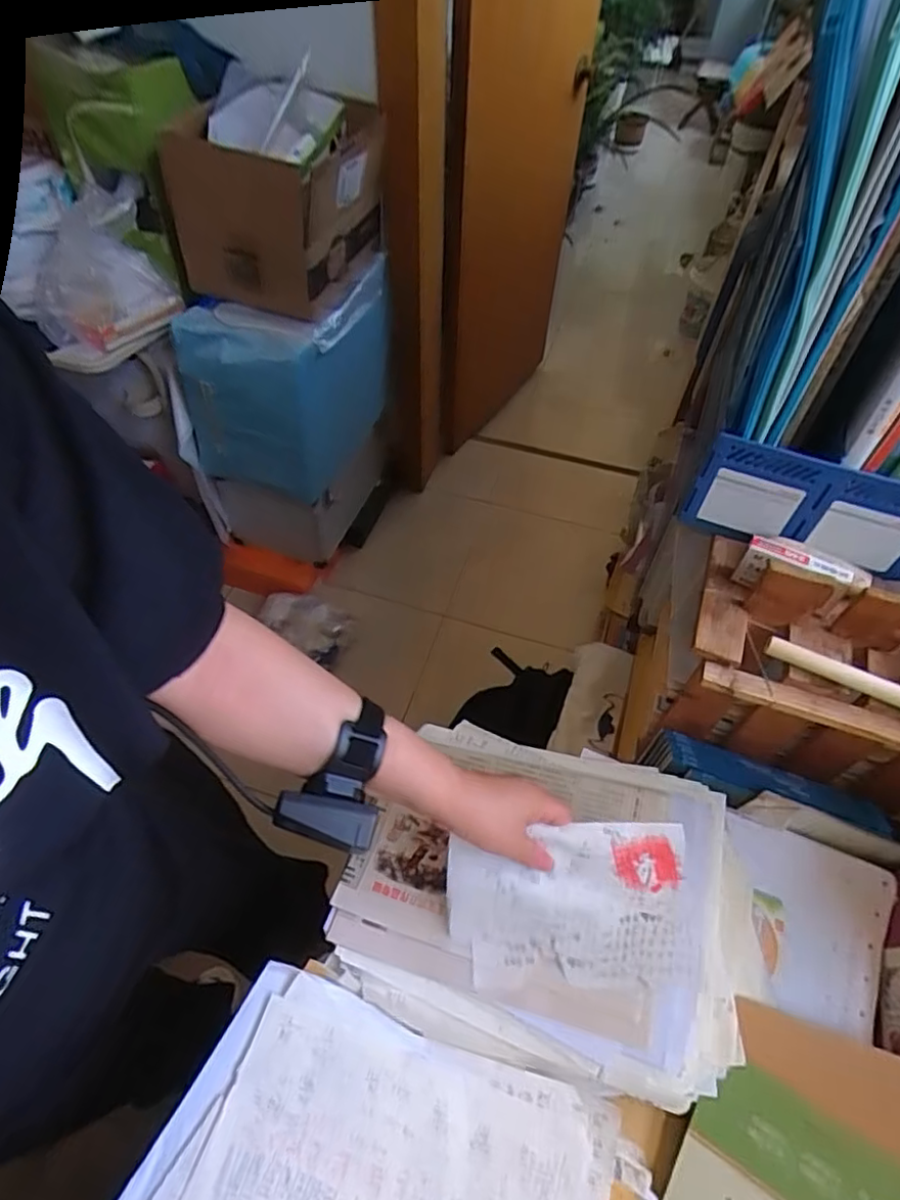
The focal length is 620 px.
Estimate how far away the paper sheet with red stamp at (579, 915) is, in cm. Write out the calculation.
Edges: (445, 885), (682, 885)
Actual size ≈ 19.5 cm
Size in the image = 682 - 445 = 237 px
Distance from the camera = focal length * actual size / size in the image = 620 * 19.5 / 237 = 51.0 cm
